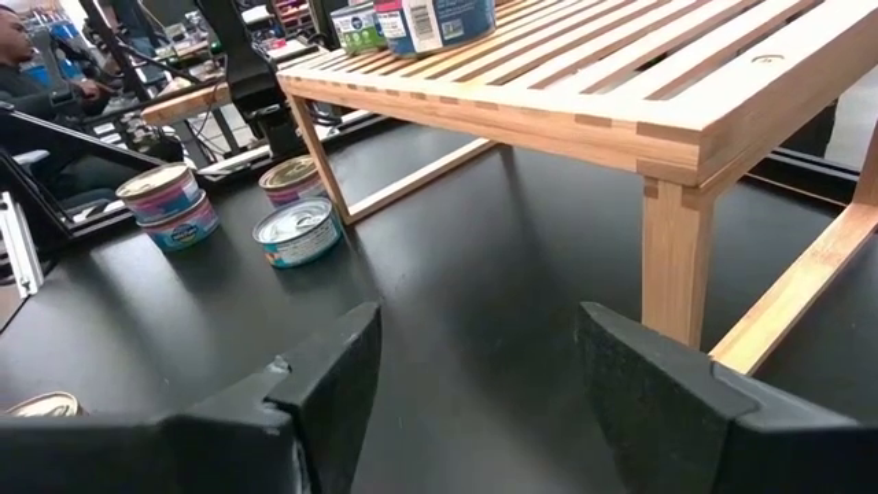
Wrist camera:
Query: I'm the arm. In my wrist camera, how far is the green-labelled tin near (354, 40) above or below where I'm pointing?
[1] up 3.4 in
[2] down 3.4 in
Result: [1]
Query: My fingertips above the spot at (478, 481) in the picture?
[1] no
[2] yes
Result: [2]
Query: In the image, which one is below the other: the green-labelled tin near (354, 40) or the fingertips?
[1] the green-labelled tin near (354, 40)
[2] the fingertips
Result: [2]
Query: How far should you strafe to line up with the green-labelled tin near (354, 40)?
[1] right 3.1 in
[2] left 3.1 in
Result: [2]
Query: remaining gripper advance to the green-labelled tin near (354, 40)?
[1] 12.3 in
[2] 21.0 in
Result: [1]
